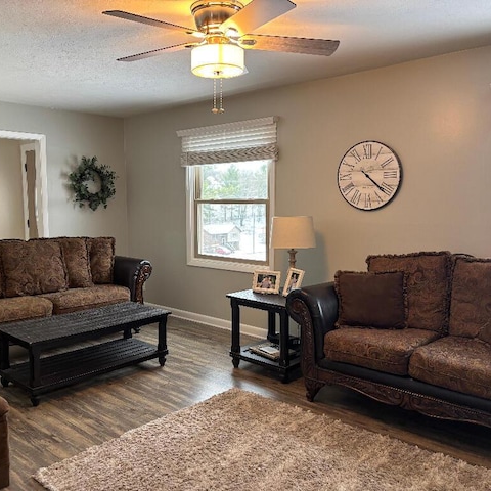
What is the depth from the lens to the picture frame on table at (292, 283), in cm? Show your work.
Opposite edges: (294, 268), (286, 296)
Physical span across the view ~ 25.2 cm
Span in pixels = sqrt((294 - 286)**2 + (296 - 268)**2) = 29 px
Focal length ~ 470 px
Depth = focal length * physical span / span in pixels = 470 * 25.2 / 29 = 408.4 cm
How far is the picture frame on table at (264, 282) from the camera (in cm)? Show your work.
Opposite edges: (252, 282), (280, 282)
Physical span across the view ~ 24.6 cm
Span in pixels = 280 - 252 = 28 px
Depth = focal length * physical span / span in pixels = 470 * 24.6 / 28 = 412.9 cm
